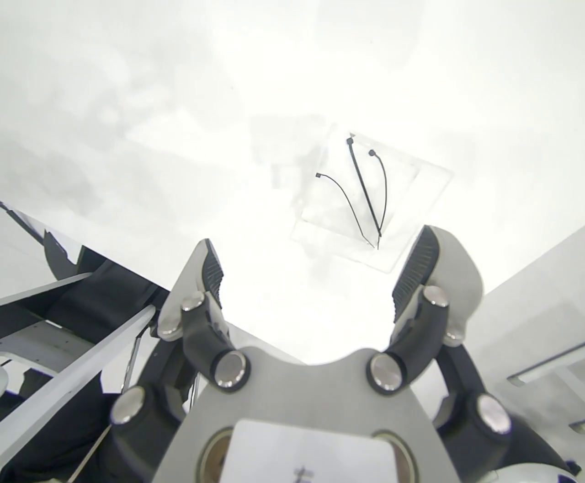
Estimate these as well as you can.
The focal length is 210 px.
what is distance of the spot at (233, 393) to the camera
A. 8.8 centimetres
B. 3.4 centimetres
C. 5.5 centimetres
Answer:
C
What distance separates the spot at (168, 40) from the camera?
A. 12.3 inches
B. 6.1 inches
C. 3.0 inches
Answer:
B
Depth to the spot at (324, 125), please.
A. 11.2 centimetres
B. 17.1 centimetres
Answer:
B
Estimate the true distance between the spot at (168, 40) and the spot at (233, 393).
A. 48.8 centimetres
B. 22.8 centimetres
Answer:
B
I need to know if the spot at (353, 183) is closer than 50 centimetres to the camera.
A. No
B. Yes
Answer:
B
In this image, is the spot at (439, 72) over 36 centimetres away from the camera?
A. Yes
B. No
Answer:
B
